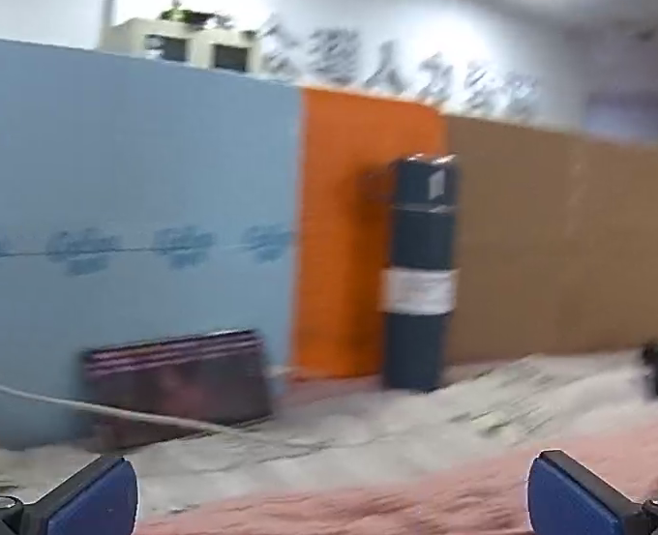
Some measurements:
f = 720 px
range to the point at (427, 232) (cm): 65.1
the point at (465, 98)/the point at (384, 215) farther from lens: point at (465, 98)
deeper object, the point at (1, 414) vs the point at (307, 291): point at (307, 291)
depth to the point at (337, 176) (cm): 69.3
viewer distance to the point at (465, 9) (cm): 544.2
